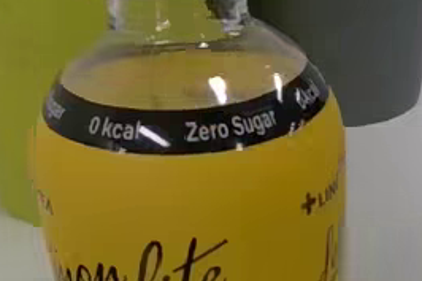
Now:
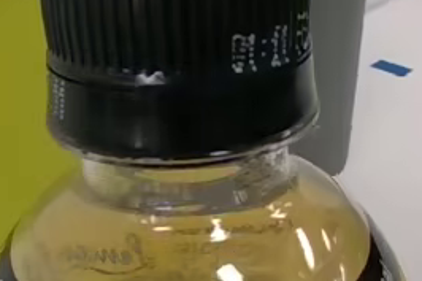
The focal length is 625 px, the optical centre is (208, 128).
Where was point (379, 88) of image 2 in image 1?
out of view
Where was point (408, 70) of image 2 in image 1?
out of view
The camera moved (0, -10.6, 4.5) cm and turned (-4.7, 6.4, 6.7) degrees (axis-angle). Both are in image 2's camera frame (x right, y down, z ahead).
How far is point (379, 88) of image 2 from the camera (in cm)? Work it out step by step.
In image 1: out of view, so can't triangulate
Depth ≈ 57.5 cm
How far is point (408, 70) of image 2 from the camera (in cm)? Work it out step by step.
In image 1: out of view, so can't triangulate
Depth ≈ 59.6 cm
